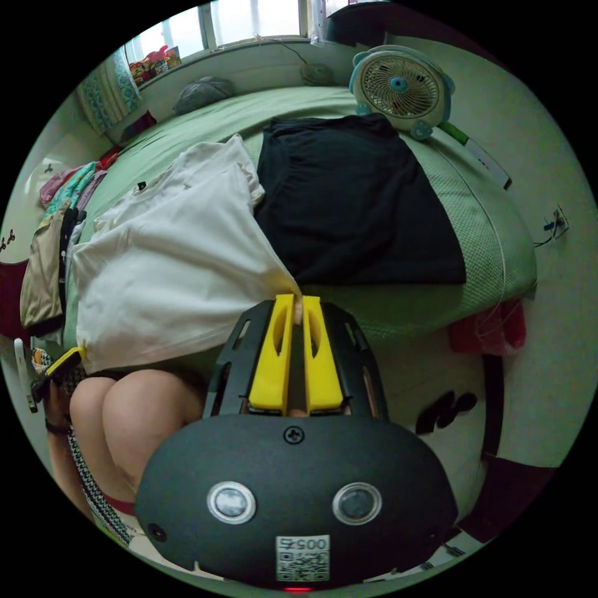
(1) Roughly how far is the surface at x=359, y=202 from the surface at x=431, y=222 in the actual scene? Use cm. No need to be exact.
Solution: Around 13cm.
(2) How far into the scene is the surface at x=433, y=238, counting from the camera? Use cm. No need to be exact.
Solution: Roughly 20cm from the viewpoint.
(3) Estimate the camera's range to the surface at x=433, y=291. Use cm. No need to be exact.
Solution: It's about 20cm away.
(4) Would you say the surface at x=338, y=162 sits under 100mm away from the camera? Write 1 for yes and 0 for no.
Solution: 0
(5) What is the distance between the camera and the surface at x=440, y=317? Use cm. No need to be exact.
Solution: Close to 21cm.
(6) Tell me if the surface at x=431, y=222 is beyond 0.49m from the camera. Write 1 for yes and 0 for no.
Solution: 0
